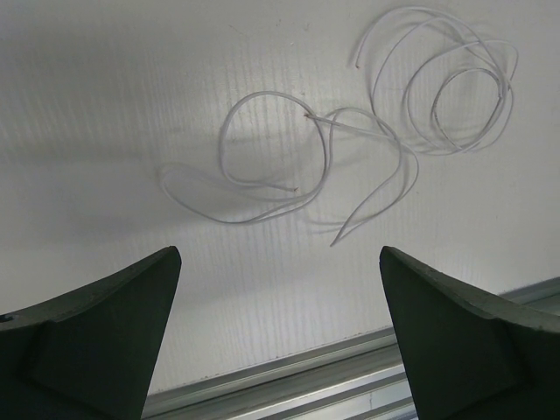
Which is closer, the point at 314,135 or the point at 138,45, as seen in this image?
the point at 138,45

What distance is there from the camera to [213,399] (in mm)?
246

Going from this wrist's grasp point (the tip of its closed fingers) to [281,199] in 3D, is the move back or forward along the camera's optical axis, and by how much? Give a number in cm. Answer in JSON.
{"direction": "forward", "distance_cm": 6.2}

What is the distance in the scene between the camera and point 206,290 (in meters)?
0.215

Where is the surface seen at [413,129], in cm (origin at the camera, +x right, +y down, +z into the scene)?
(8.5, -5.6, 22.2)

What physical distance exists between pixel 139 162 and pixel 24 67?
6.4cm

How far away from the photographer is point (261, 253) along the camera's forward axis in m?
0.218

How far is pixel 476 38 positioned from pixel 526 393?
0.225 metres

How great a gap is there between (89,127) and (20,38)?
0.045 meters

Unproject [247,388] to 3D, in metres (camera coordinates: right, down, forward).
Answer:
(-0.026, 0.128, 0.253)

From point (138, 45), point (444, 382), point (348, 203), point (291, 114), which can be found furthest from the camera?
point (348, 203)

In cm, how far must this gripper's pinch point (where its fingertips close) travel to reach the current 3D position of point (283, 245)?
7.1

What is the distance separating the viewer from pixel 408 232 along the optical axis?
0.246 metres

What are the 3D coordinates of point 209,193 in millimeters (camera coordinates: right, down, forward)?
(-42, -13, 198)

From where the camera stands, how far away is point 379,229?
238 millimetres

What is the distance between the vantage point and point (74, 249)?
0.611ft

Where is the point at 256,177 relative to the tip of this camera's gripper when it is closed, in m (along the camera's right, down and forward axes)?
(-0.013, -0.040, 0.053)

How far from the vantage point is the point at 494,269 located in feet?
0.923

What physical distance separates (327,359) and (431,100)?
0.651ft

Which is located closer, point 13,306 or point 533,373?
point 533,373

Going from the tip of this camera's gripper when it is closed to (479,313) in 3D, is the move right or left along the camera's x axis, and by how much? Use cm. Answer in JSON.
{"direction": "right", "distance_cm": 4.6}

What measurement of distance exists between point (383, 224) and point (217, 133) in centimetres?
12.7

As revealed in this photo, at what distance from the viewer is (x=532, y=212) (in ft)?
0.899

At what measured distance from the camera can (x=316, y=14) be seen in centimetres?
18.5

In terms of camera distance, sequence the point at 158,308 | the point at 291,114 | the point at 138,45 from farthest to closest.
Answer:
1. the point at 291,114
2. the point at 138,45
3. the point at 158,308

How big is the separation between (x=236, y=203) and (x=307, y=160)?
0.050 m

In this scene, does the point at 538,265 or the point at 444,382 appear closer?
the point at 444,382
